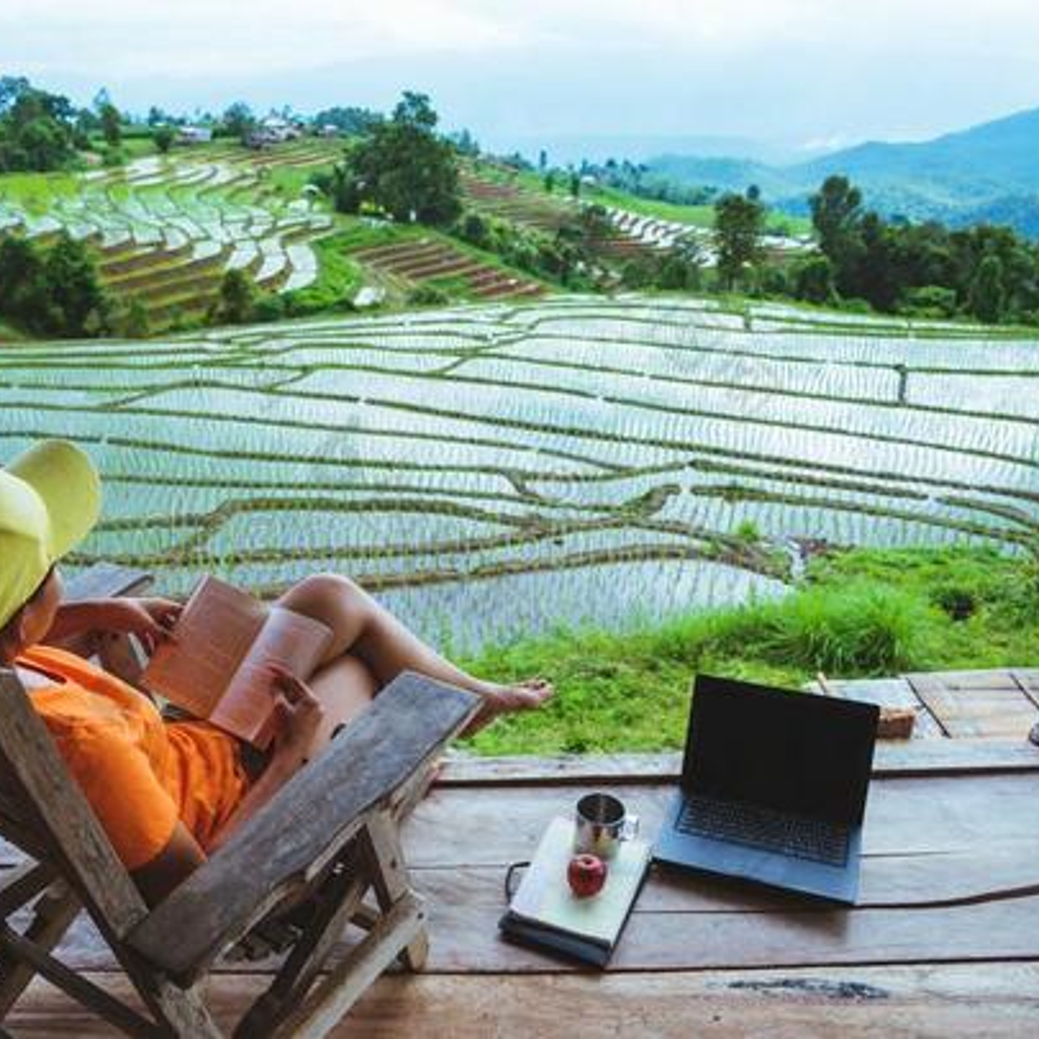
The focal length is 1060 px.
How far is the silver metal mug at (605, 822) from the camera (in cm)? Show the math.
Edge pixels: (605, 792), (605, 860)
True size: about 12.4 cm
Size in the image = 860 - 792 = 68 px
Distance from the camera = focal length * true size / size in the image = 1060 * 12.4 / 68 = 193.3 cm
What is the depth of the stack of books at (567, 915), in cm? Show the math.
Edge pixels: (634, 836), (586, 965)
True size: about 23.7 cm
Size in the image = sqrt((634 - 586)^2 + (965 - 836)^2) = 138 px
Distance from the camera = focal length * true size / size in the image = 1060 * 23.7 / 138 = 182.0 cm
